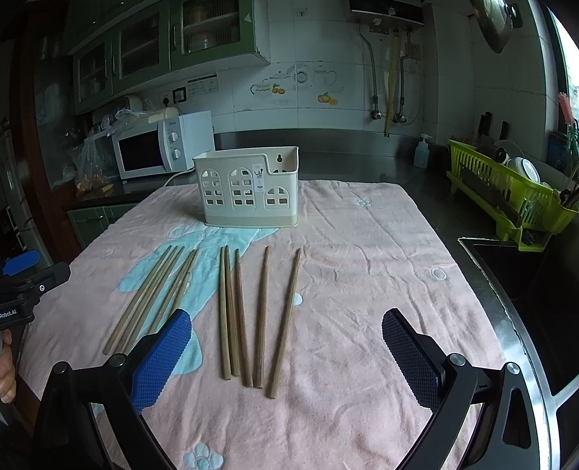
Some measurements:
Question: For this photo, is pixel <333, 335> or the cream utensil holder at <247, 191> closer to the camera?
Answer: Pixel <333, 335>.

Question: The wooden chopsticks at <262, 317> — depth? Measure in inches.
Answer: Looks like 10.4 inches.

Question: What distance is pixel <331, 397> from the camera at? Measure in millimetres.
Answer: The camera is 180 millimetres from pixel <331, 397>.

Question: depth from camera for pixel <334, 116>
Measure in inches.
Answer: 41.6 inches, roughly.

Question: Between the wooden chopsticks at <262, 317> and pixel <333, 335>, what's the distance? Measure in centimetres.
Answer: Just about 8.4 centimetres.

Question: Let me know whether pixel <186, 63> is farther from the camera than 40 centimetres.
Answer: Yes.

